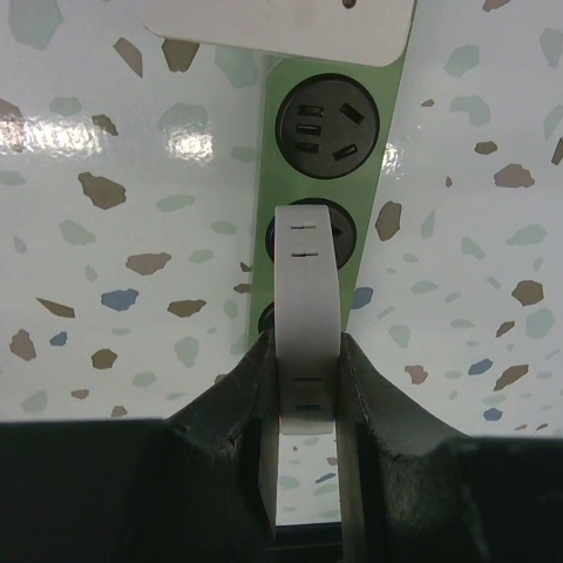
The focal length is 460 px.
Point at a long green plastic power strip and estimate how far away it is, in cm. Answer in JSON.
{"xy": [374, 85], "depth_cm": 15.6}
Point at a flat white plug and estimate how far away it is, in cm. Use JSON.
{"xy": [307, 259], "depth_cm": 12.4}
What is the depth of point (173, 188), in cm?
19.8
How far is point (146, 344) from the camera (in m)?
0.244
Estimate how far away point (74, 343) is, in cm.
23.8
